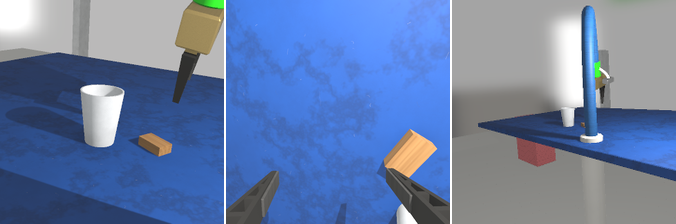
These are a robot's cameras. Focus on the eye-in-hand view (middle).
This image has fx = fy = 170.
| fingertip plane to the block | 0.061m |
| the block lateral position vs fingertips | 0.100m to the right |
